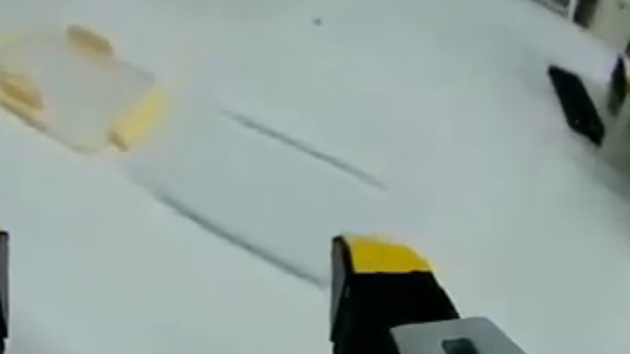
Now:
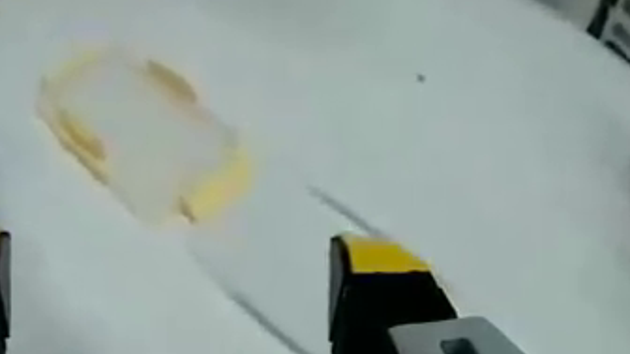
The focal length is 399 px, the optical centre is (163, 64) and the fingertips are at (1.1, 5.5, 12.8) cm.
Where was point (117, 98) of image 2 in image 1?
[45, 62]
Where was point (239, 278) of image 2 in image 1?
[173, 188]
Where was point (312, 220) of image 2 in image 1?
[237, 139]
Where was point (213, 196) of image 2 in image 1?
[141, 126]
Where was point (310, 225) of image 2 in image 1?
[236, 143]
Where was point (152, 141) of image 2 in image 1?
[81, 91]
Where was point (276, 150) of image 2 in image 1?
[193, 87]
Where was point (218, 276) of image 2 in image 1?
[153, 188]
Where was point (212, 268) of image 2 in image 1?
[147, 183]
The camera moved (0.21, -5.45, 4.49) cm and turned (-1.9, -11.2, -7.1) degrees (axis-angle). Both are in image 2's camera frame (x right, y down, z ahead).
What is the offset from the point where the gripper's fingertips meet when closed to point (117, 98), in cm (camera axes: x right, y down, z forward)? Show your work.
Same point in image 1: (45, 62)
Lens distortion: small
With the camera's turn undone = (45, 62) rotated by (1.9, 11.2, 7.1) degrees = (128, 40)
Shift in y = 40 - 98 = -58 px
Pixels from centre = 40 - 64 = -24 px
Depth = (focal length * move down - pixels from centre * move ahead) / shift = (399 * (-5.45) - (-24) * 4.49) / (-58) = (-2174.55 - (-107.76)) / (-58) = -2066.79 / (-58) = 35.6 cm
Right of the camera = (x - centre x) * depth / focal length = (117 - 163) * 35.6 / 399 = -4.1 cm
Down from the camera = (y - centre y) * depth / focal length = (98 - 64) * 35.6 / 399 = 3.0 cm
From the fingertips = (right, down, depth) - fingertips = (-4.1, 3.0, 35.6) - (1.1, 5.5, 12.8) = (-5.2, -2.5, 22.8) cm
Is that point where the fingertips would close? no
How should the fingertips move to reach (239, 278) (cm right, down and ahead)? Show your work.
Same point in image 1: (173, 188)
Lens distortion: too large to triangulate
Estimated depth ≈ 22.6 cm
Right of the camera ≈ 4.9 cm
Down from the camera ≈ 13.7 cm
From the fingertips = (right, down, depth) - fingertips = (4.9, 13.7, 22.6) - (1.1, 5.5, 12.8) = (3.8, 8.2, 9.8) cm
Is that point where the fingertips would close? no
